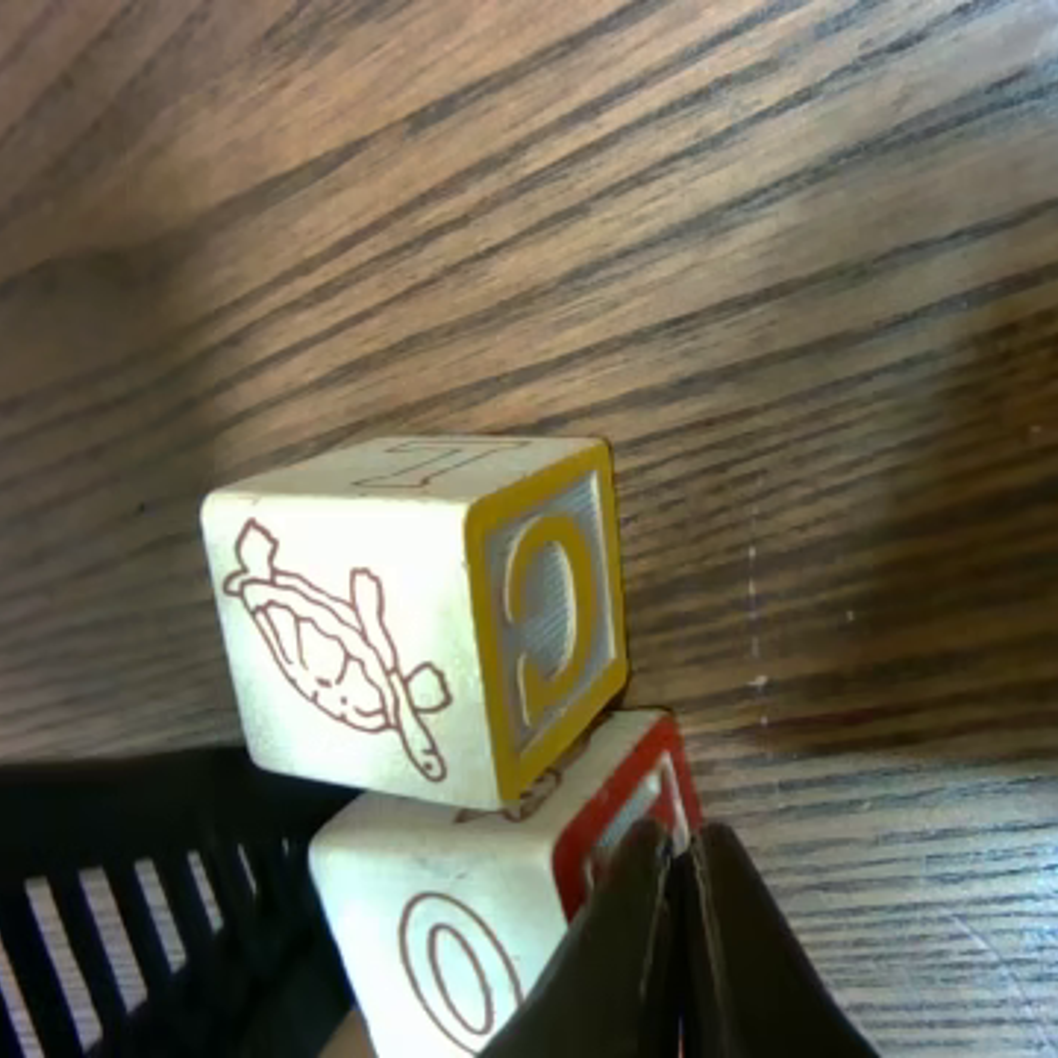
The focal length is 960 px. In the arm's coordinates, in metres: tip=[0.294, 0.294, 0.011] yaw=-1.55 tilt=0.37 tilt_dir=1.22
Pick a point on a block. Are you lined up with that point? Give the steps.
Block: pixel (412, 556)
Spot straight below the gripper: (731, 778)
Gap right in the picture ~ -0.020 m
Gap up in the picture ~ 0.034 m
Picture right, in the arm's axes = (cos(yaw), sin(yaw)) = (cos(-1.55), sin(-1.55)) = (0.021, -1.000)
Picture up, in the arm's axes = (-sin(yaw), cos(yaw)) = (1.000, 0.021)
Move = gap right * picture right + gap up * picture up = -0.020 * (0.021, -1.000) + 0.034 * (1.000, 0.021) = (0.034, 0.021) m
Target = tip + move = (0.294, 0.294) + (0.034, 0.021) = (0.328, 0.315) m
Length of the move = sqrt(0.034**2 + 0.021**2) = 0.040 m
Lined up (within 0.02 m)? 0.040 >= 0.02, so no
